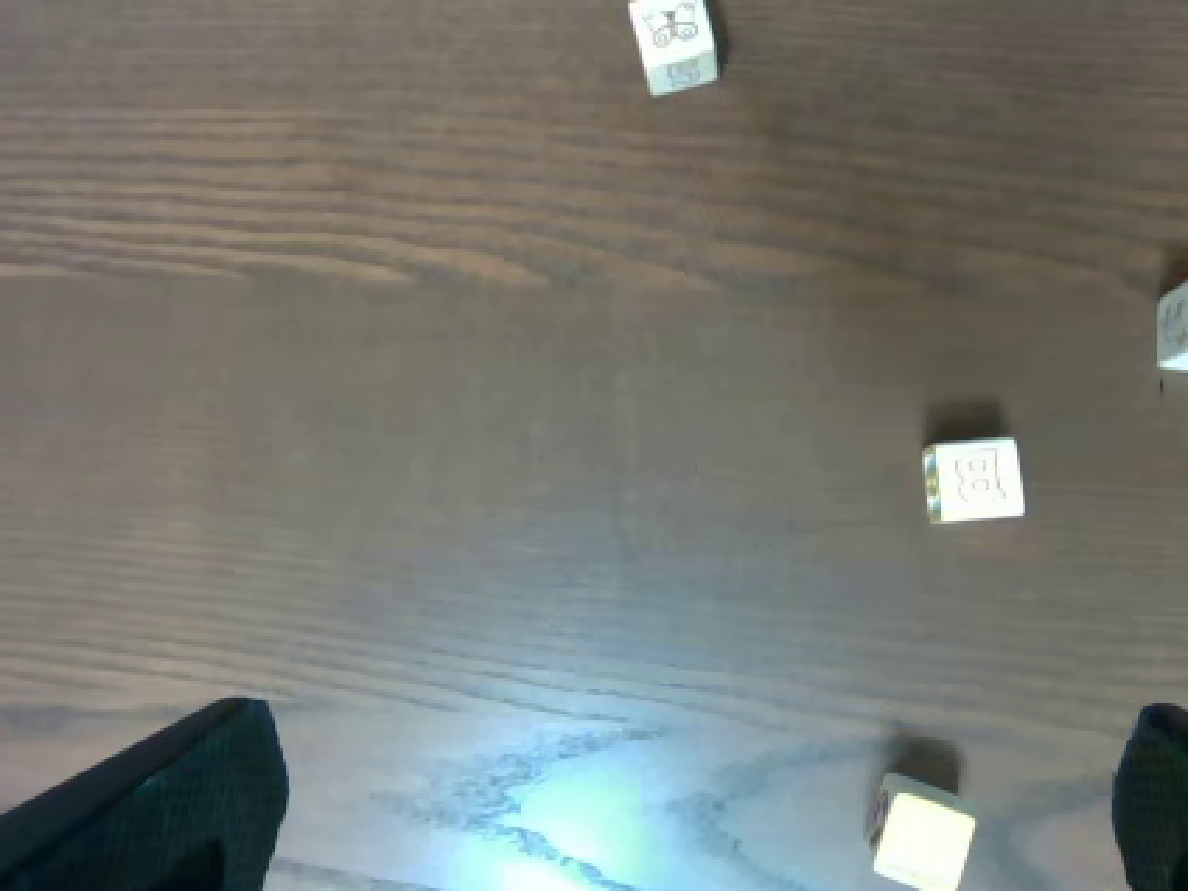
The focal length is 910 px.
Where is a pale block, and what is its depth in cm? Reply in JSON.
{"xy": [923, 827], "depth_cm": 32.8}
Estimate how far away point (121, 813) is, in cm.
7.3
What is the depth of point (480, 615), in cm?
37.9
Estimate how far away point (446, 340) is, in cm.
39.4
